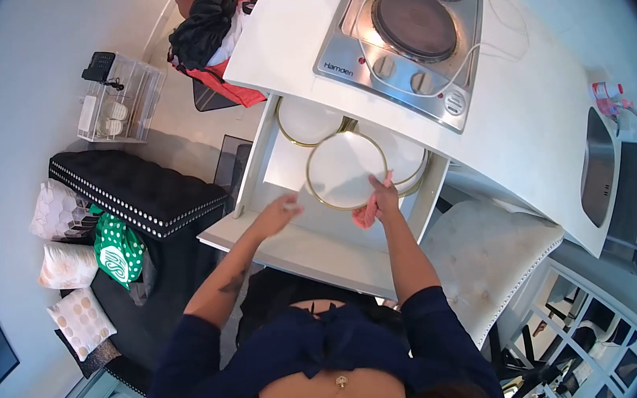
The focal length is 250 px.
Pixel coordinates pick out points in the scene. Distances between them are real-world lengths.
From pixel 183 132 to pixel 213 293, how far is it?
1211 mm

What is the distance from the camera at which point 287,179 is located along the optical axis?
80.4 centimetres

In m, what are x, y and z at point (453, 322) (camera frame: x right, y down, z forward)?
(0.201, 0.181, 0.288)

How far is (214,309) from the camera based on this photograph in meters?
0.356

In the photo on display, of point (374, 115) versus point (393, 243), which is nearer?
point (374, 115)

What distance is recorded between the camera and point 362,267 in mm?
620

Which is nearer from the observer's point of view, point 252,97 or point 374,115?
point 374,115

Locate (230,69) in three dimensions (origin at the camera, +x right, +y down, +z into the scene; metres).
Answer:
(-0.159, -0.240, 0.381)

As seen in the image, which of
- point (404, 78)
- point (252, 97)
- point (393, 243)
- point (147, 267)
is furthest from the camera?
point (252, 97)

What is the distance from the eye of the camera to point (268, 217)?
0.474 metres

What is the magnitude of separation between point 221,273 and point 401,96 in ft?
1.429

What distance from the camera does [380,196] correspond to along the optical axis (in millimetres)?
557

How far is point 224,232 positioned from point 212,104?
3.074 feet

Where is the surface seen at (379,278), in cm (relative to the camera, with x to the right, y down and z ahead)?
(15.8, 20.4, 59.0)

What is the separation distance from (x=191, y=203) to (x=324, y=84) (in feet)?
2.425

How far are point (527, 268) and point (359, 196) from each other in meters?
0.473

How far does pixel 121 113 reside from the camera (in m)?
0.872

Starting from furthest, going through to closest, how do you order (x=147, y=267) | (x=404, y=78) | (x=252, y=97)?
(x=252, y=97) > (x=147, y=267) > (x=404, y=78)

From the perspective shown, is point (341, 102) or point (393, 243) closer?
point (341, 102)

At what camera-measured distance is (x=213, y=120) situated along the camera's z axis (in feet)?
4.014

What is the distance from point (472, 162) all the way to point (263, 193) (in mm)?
622

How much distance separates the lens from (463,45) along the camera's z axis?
1.160ft

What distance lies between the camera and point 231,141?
4.014ft
